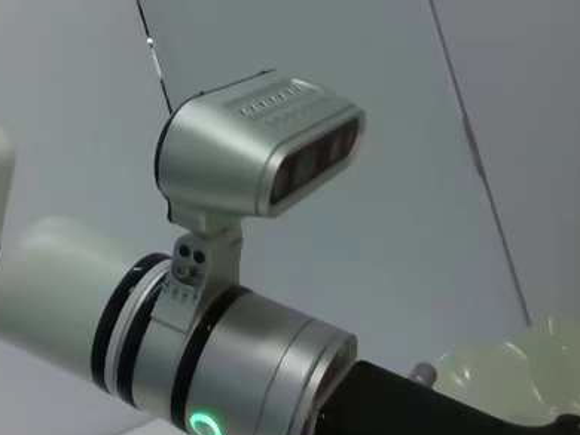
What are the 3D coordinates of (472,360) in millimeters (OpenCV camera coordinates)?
(122, 96, 627)

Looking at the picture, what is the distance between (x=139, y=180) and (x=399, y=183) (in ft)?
1.090

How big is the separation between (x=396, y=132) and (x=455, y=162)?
6.2 cm

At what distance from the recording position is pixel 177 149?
344 millimetres

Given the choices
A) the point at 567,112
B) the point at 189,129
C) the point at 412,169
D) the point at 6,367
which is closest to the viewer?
the point at 189,129

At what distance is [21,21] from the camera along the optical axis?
3.006 feet

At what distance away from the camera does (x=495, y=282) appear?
71.5 cm

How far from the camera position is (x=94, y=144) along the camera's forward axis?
0.948m

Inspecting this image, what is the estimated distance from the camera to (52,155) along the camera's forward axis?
92.1 centimetres

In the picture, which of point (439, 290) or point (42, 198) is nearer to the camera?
point (439, 290)

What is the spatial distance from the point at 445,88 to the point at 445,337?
8.38 inches

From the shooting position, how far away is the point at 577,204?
2.100 feet

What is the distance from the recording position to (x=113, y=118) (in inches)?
37.94

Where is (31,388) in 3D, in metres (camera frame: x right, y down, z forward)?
(-0.253, 0.168, 0.881)

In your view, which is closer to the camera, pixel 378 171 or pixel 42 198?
pixel 378 171

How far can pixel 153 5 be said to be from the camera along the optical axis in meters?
0.974

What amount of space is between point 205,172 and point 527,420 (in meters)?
0.348

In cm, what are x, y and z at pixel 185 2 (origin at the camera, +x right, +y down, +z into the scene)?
(-10.9, -22.6, 92.7)

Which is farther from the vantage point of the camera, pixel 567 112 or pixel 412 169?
pixel 412 169

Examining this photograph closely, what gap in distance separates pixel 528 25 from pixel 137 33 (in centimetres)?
49.9

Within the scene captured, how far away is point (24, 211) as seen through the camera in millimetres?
897

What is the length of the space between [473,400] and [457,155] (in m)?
0.197

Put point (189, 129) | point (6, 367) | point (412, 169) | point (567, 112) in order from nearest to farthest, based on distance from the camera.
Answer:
point (189, 129) < point (567, 112) < point (412, 169) < point (6, 367)
